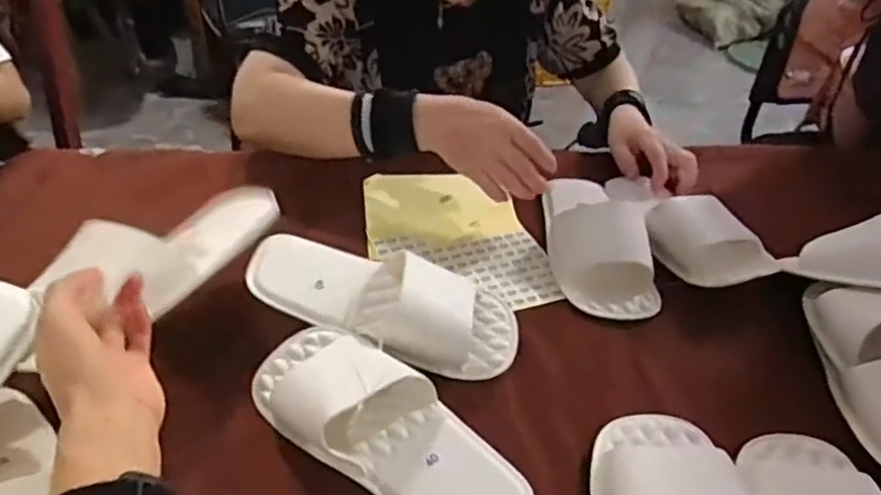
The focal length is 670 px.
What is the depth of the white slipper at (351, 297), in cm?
59.0
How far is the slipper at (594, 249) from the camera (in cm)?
71.6
